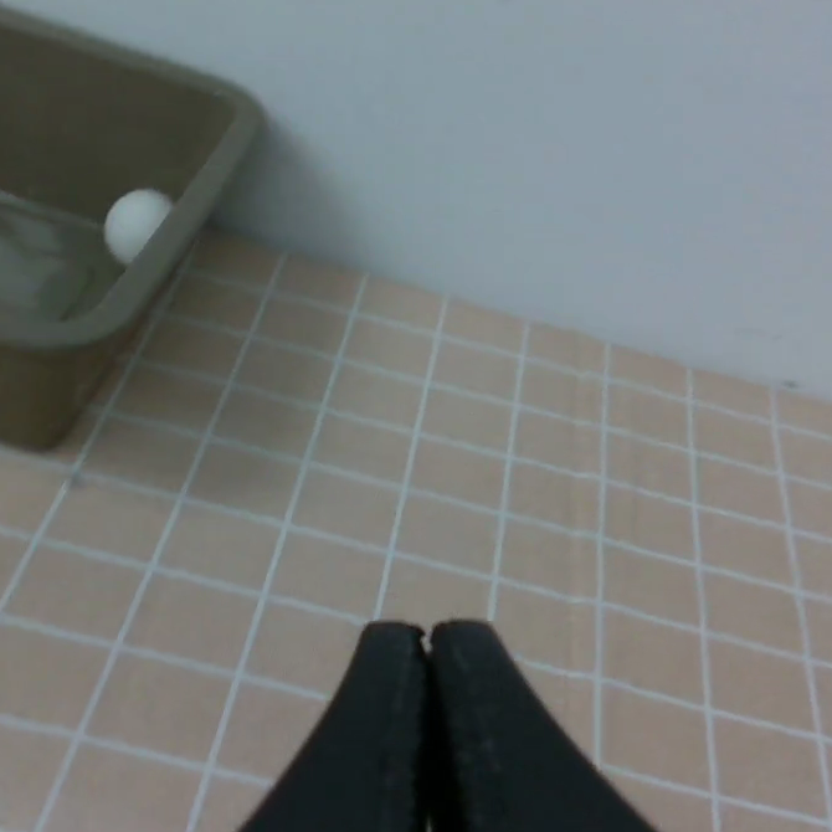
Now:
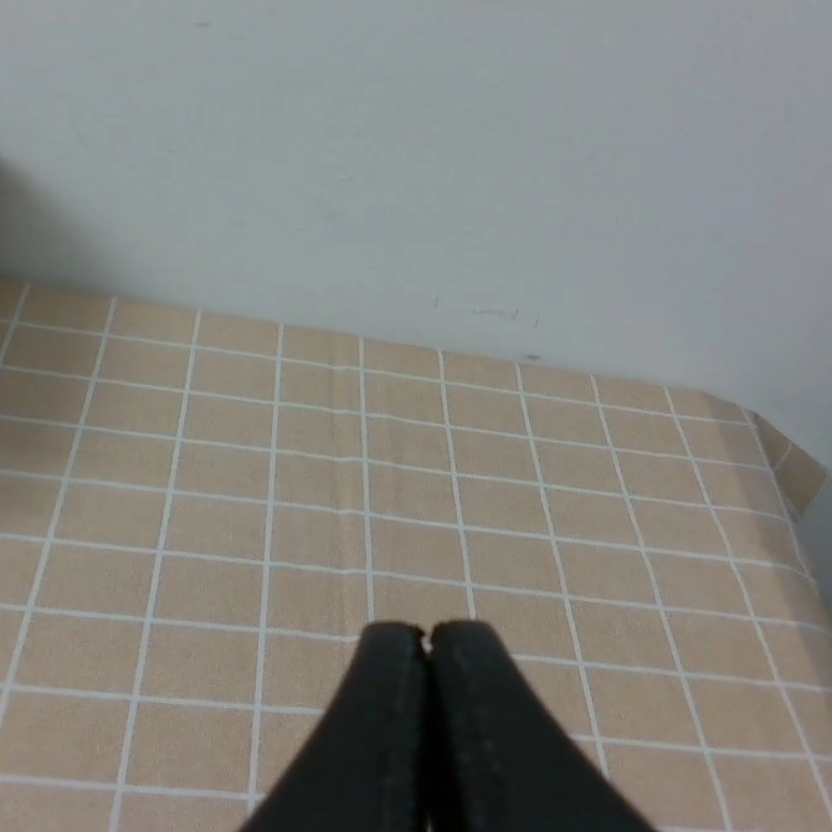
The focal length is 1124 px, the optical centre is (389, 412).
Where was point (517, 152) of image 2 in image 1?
[814, 168]
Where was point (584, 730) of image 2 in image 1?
[815, 813]
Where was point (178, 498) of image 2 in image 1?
[411, 497]
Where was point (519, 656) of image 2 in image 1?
[753, 720]
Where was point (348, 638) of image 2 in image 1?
[574, 674]
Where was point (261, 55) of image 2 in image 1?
[553, 43]
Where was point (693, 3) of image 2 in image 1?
out of view
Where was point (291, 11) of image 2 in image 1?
[593, 0]
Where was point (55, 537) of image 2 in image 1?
[291, 522]
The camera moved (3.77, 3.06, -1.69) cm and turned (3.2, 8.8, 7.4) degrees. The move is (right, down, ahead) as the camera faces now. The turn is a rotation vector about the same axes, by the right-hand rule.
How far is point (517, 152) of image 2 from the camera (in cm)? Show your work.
Same point in image 1: (814, 168)
Lens distortion: small
Corrected for the turn = (814, 168) rotated by (-3.2, -8.8, -7.4) degrees = (594, 203)
Disparity in x = 594 - 517 = 77 px
Pixels from centre = 594 - 389 = 205 px
Depth = (focal length * move right - pixels from centre * move ahead) / disparity = (1124 * 3.77 - 205 * (-1.69)) / 77 = (4237.48 - (-346.45)) / 77 = 4583.93 / 77 = 59.5 cm
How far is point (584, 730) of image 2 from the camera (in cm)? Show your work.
Same point in image 1: (815, 813)
Lens distortion: small
Corrected for the turn = (815, 813) rotated by (-3.2, -8.8, -7.4) degrees = (684, 818)
Disparity in x = 684 - 584 = 100 px
Pixels from centre = 684 - 389 = 295 px
Depth = (focal length * move right - pixels from centre * move ahead) / disparity = (1124 * 3.77 - 295 * (-1.69)) / 100 = (4237.48 - (-498.55)) / 100 = 4736.03 / 100 = 47.4 cm
